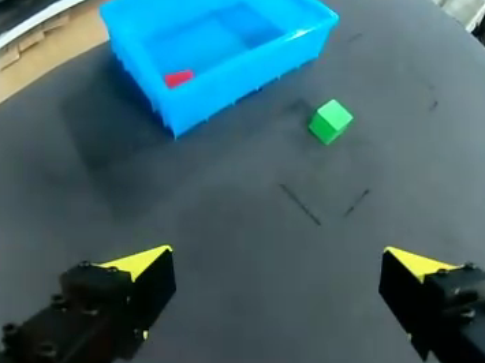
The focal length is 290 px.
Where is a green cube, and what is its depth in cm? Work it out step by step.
Pixel: (332, 119)
Endpoints: (315, 135), (342, 108)
Span in the image = sqrt((342 - 315)^2 + (135 - 108)^2) = 38 px
Physical span ≈ 4.0 cm
Depth = focal length * physical span / span in the image = 290 * 4.0 / 38 = 30.5 cm
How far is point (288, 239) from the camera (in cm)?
24.5
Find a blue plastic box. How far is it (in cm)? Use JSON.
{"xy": [231, 23], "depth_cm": 36.3}
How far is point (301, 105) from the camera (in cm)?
32.0
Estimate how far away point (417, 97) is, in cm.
38.0
